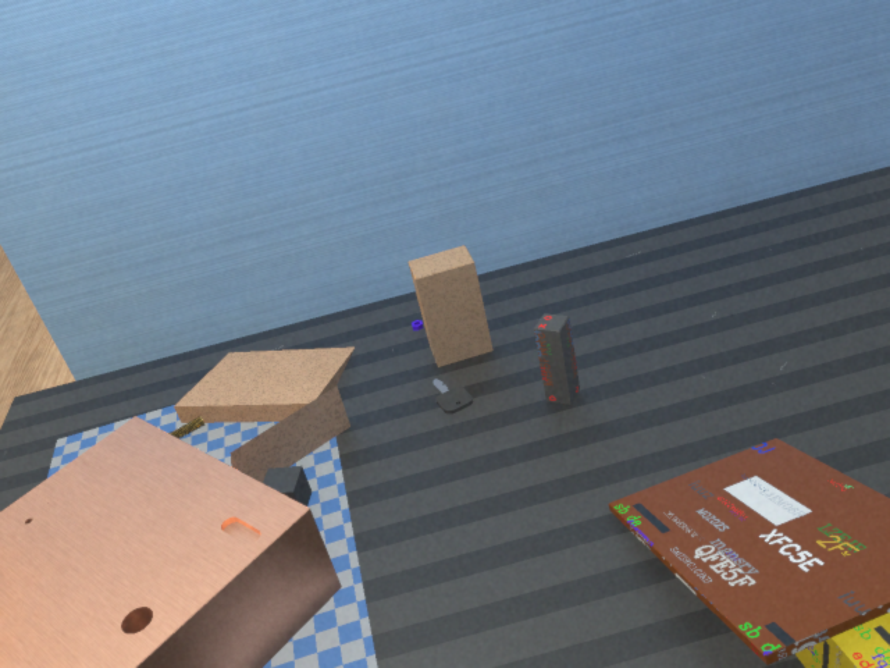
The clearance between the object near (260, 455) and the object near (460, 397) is 7.3 centimeters.
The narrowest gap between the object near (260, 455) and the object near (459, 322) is 9.6 centimeters.
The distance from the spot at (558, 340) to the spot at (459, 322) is 11.8 centimeters.
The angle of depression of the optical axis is 33 degrees.
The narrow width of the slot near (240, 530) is 1.2 centimeters.
